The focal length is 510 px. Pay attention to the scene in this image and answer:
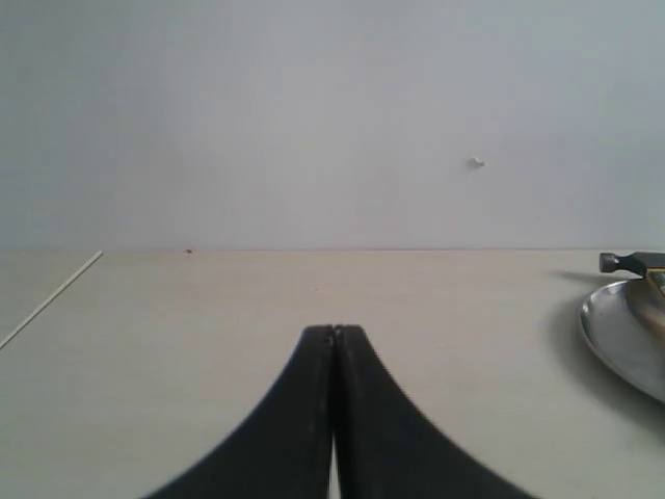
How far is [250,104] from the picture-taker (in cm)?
63.0

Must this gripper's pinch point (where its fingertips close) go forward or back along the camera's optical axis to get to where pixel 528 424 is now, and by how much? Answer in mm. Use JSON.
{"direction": "forward", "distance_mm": 286}

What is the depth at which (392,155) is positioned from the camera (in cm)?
64.9

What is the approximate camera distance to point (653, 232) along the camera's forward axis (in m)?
0.675

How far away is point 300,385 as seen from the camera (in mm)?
88

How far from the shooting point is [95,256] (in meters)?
0.731

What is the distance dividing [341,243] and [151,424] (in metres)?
0.361

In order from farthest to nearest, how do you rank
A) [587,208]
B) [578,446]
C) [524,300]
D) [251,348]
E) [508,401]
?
[587,208]
[524,300]
[251,348]
[508,401]
[578,446]

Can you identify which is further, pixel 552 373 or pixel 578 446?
pixel 552 373

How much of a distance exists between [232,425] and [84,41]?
473 millimetres

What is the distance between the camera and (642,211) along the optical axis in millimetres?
663

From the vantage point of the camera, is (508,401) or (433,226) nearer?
(508,401)

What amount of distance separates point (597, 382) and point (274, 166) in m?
0.431

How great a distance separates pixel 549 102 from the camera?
23.89 inches

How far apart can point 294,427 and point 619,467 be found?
1.261ft

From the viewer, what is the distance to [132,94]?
0.633 meters

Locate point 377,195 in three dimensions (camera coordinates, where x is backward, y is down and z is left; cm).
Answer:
(-67.7, -4.0, -6.2)

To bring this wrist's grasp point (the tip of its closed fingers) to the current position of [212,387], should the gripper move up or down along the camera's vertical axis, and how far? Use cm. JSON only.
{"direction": "down", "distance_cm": 11.3}

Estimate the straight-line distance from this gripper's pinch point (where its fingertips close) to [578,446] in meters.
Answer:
0.347

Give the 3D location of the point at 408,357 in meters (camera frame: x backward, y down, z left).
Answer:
(-0.493, 0.126, -0.075)

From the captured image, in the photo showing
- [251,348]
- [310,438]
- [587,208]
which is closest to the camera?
[310,438]

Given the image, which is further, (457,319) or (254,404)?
(457,319)

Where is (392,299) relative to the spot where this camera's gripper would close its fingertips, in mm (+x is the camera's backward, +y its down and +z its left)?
(-473, 53, -70)

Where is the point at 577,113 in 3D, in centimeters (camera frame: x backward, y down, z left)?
(-61.1, -13.3, -29.2)

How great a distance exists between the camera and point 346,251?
72.3 centimetres

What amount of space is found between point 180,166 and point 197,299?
183mm

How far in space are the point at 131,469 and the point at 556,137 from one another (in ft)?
1.854
